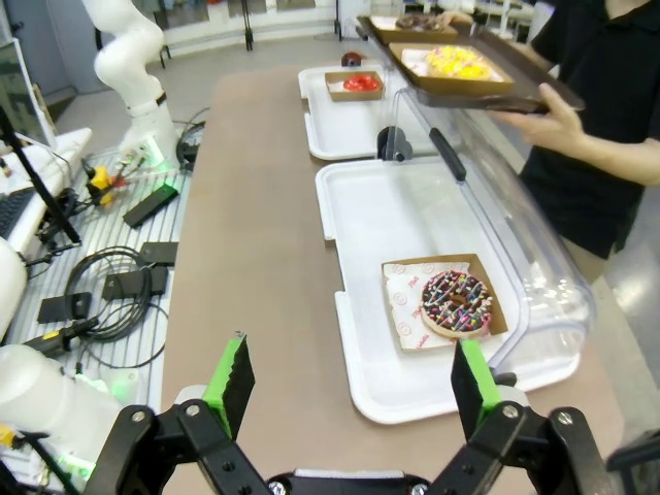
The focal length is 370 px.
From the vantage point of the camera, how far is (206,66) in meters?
3.078

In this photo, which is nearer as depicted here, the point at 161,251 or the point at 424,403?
the point at 424,403

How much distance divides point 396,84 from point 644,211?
7.485ft

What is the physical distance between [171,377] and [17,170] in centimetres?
112.8

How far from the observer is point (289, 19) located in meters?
3.335

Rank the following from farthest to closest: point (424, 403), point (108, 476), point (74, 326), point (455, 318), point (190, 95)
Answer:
1. point (190, 95)
2. point (74, 326)
3. point (455, 318)
4. point (424, 403)
5. point (108, 476)

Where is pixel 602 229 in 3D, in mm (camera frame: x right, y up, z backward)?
(519, 51, -585)

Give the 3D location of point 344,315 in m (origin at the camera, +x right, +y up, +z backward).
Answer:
(0.017, -0.073, -0.465)

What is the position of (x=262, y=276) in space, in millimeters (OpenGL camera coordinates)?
(-99, -30, -539)

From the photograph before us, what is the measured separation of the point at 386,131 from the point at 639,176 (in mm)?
447

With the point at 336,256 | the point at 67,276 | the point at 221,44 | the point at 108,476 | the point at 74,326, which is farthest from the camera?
the point at 221,44

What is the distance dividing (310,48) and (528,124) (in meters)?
3.332

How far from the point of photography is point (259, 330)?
1.583ft

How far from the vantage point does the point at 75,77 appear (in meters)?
3.015

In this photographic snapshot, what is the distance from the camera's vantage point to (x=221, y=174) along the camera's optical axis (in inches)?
27.91

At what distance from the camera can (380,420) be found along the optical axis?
37.5 cm

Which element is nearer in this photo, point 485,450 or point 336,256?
point 485,450

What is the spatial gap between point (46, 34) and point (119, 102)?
4.884ft

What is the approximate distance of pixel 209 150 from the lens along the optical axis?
30.37 inches

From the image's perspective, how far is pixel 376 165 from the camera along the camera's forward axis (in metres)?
0.661

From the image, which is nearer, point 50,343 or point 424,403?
point 424,403

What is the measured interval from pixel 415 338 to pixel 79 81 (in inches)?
168.80

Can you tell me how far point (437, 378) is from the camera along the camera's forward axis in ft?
1.363
